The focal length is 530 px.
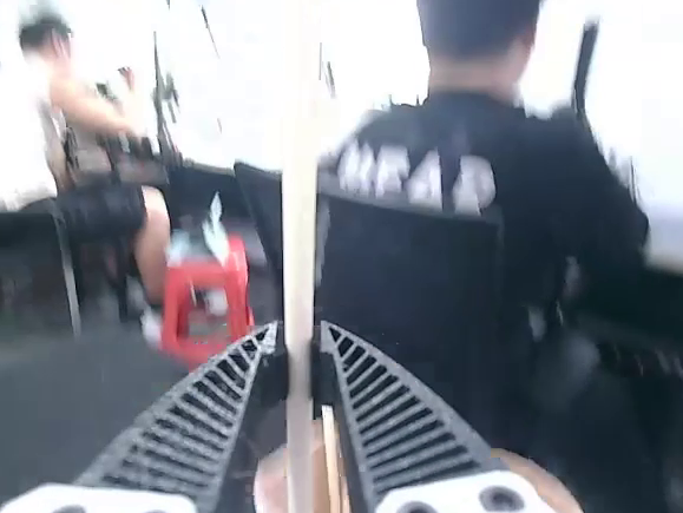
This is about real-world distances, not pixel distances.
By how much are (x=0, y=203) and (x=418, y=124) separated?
4.655 feet

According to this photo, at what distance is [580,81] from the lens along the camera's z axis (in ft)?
4.935

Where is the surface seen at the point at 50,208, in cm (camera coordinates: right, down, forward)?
(-89.6, -14.9, 163.8)

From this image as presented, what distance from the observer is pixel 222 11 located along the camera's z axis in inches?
95.15

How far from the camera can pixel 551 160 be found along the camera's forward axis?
0.664 metres

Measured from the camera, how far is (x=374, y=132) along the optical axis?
75.1 cm

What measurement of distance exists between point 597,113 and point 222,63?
1.611m

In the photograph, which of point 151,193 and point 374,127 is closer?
point 374,127

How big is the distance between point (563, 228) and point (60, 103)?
171.1 cm

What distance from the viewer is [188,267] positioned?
5.715 feet

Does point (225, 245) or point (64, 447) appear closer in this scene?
point (64, 447)

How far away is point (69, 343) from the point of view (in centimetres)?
68.0

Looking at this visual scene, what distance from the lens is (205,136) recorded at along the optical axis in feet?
8.266

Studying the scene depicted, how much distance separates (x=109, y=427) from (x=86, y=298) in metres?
1.759

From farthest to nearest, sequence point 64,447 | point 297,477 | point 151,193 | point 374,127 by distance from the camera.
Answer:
point 151,193
point 374,127
point 64,447
point 297,477

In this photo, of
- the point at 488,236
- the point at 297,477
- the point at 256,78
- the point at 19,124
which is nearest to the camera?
the point at 297,477

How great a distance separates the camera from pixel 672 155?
5.366 ft

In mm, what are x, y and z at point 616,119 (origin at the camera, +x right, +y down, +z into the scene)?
(863, -430, 1693)

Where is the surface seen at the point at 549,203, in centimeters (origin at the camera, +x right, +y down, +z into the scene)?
(26.1, -6.7, 67.8)

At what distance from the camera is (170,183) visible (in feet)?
6.949

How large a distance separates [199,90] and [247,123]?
1.014 feet

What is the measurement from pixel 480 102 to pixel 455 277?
23.5 centimetres

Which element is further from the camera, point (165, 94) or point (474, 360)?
point (165, 94)
